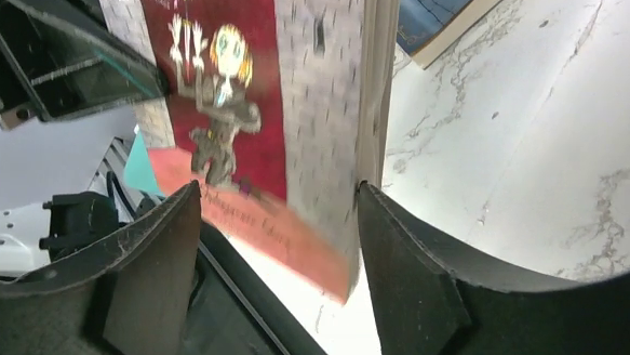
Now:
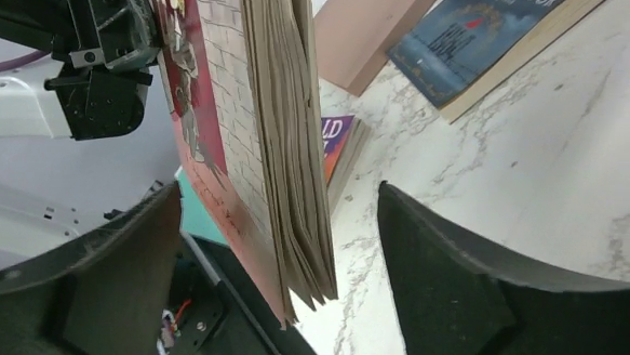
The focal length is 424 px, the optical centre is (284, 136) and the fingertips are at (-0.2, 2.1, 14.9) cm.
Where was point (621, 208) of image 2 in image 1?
[611, 163]
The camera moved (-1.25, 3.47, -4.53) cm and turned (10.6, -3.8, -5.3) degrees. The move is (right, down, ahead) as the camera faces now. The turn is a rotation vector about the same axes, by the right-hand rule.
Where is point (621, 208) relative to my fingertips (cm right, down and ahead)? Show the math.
In image 1: (611, 163)
Lens distortion: small
Corrected for the turn = (611, 163) rotated by (-10.6, 3.8, 5.3) degrees = (664, 282)
Parallax in y = 282 - 208 = 74 px
Pixels from centre = 282 - 136 = 146 px
Depth = (focal length * move down - pixels from centre * move ahead) / parallax = (424 * 3.47 - 146 * (-4.53)) / 74 = (1471.28 - (-661.38)) / 74 = 2132.66 / 74 = 28.8 cm
Right of the camera ~ 23.3 cm
Down from the camera ~ 4.9 cm
From the fingertips = (right, down, depth) - fingertips = (23.3, 4.9, 28.8) - (-0.2, 2.1, 14.9) = (23.5, 2.8, 13.9) cm
Between the fingers? no
